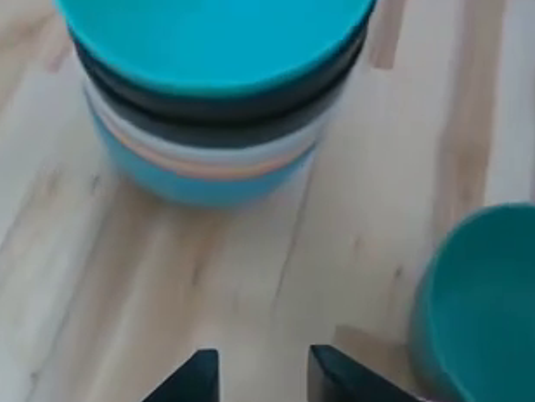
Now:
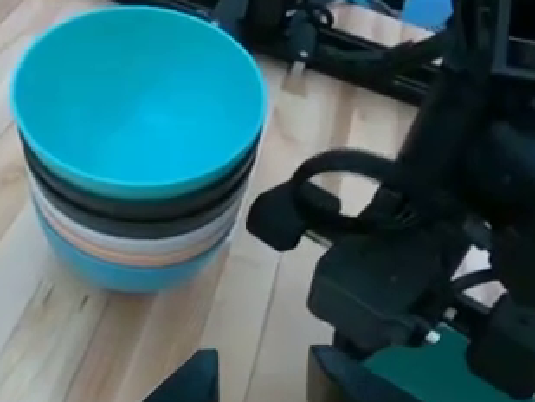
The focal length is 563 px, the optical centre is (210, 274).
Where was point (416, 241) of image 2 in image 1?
moved
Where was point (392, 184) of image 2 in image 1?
moved
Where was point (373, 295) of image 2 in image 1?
moved
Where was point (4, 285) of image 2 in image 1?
[5, 166]
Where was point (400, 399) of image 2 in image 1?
on the gripper
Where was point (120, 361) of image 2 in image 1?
[138, 250]
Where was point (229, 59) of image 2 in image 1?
out of view
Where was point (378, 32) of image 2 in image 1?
out of view
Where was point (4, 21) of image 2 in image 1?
out of view
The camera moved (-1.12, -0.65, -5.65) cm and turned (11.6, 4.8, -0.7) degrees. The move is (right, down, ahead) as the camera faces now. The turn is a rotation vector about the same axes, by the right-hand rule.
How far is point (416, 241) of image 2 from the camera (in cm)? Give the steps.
Match in image 1: it moved, so can't triangulate
Depth ≈ 27.7 cm
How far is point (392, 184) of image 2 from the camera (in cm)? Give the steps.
Match in image 1: it moved, so can't triangulate
Depth ≈ 28.3 cm
